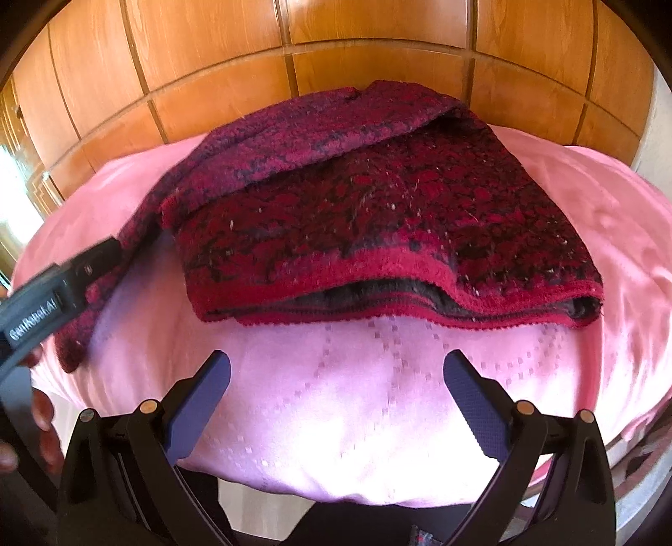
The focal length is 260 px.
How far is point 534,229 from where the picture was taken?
15.0 cm

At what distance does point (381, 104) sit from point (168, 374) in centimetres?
37.2

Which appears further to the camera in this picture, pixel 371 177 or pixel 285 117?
pixel 285 117

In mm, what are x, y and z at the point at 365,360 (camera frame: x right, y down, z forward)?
(18, 44, 146)

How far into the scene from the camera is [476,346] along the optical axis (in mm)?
142

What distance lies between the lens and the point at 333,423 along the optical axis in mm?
130

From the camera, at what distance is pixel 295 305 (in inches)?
5.31

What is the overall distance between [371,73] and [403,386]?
0.561m

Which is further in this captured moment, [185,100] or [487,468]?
[185,100]

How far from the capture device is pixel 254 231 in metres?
0.137

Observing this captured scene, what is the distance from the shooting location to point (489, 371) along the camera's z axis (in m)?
0.132

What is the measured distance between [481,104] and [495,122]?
61 mm

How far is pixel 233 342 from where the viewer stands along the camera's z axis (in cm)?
16.2

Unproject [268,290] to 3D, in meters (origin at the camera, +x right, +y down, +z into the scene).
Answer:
(-0.030, 0.003, 0.114)

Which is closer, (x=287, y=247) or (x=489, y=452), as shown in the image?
(x=489, y=452)

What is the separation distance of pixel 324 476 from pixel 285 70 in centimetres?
63.6

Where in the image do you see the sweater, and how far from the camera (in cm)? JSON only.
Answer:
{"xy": [378, 219], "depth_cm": 11.1}

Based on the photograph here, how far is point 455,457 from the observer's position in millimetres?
111
